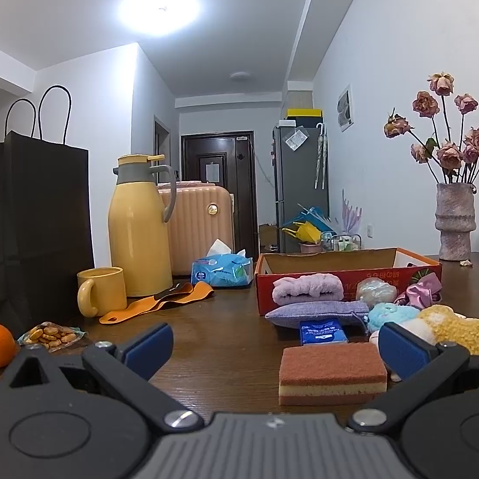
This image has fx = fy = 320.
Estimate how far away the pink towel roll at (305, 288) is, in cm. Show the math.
Real size ~ 10.2 cm
Endpoints: (272, 292), (342, 285)
Size in pixels = sqrt((342 - 272)**2 + (292 - 285)**2) = 70 px
Depth = focal length * real size / size in pixels = 320 * 10.2 / 70 = 46.6 cm
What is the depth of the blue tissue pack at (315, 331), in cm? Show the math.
Real size ~ 5.4 cm
Endpoints: (299, 333), (343, 330)
Size in pixels = sqrt((343 - 299)**2 + (333 - 330)**2) = 44 px
Depth = focal length * real size / size in pixels = 320 * 5.4 / 44 = 39.3 cm
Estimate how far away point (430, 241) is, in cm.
143.1
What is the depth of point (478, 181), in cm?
101.0
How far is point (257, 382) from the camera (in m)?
0.313
